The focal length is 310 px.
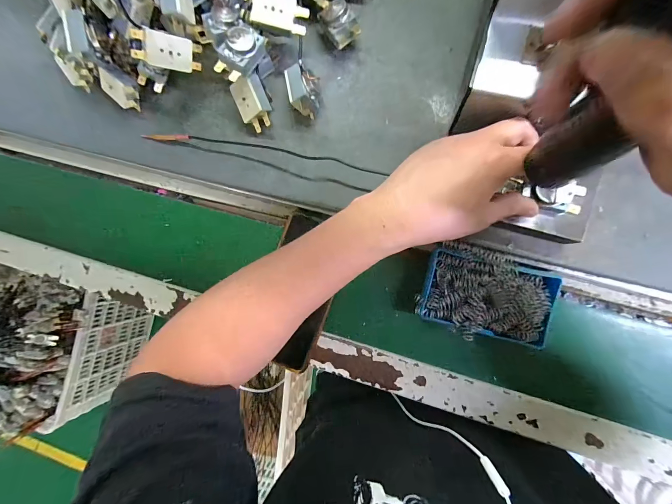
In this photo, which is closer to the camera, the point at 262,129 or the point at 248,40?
the point at 248,40

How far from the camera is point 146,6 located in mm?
295

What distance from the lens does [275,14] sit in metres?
0.285

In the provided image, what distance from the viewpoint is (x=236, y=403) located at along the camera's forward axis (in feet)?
0.796

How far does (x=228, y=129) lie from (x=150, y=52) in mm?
89

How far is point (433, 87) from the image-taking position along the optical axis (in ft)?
0.991

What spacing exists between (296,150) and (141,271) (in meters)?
0.247

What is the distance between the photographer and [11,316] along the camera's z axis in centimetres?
75.6

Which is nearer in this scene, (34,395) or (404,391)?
(404,391)

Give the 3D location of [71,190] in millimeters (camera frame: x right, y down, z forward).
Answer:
(-346, -80, 407)

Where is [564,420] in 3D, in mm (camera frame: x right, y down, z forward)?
(224, 165, 304)

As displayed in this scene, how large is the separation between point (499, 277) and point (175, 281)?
0.357m

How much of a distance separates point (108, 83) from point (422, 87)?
32.7 cm

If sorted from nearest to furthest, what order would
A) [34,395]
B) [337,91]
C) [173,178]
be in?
1. [337,91]
2. [173,178]
3. [34,395]

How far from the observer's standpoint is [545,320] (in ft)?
0.928

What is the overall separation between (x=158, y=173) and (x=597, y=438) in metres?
0.542

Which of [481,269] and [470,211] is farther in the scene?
[481,269]

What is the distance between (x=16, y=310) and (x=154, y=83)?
0.782 m

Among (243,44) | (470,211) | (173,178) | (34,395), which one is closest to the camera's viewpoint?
(470,211)

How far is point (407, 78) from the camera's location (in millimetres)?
310

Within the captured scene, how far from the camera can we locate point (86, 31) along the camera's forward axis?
11.14 inches

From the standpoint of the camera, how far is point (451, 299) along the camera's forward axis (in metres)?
0.294

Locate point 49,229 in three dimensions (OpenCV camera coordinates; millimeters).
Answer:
(-376, -30, 409)
